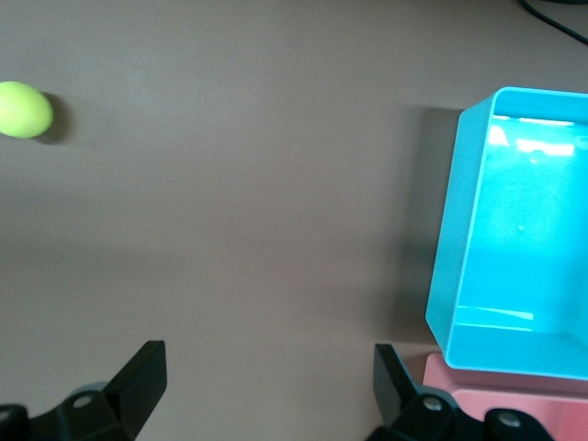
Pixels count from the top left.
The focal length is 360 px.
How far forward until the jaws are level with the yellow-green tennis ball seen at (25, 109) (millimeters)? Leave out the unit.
274
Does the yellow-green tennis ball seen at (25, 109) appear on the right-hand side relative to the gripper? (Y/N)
N
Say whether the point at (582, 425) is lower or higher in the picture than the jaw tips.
lower
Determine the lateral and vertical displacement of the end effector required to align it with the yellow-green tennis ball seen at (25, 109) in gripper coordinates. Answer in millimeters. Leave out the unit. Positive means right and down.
-306, -162
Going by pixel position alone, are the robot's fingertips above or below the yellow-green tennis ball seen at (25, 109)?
below
